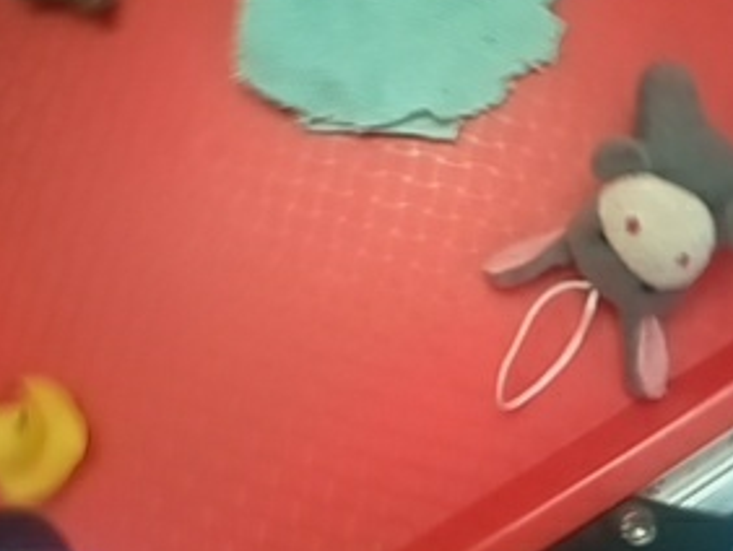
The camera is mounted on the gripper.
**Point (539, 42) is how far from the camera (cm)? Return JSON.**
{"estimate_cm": 26.4}

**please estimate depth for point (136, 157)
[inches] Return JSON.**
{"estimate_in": 11.1}

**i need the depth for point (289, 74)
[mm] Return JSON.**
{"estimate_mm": 271}

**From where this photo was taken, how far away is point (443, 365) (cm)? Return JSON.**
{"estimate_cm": 26.0}

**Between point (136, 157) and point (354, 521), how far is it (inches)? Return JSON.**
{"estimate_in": 5.3}

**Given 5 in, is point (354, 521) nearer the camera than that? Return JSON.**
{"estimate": false}

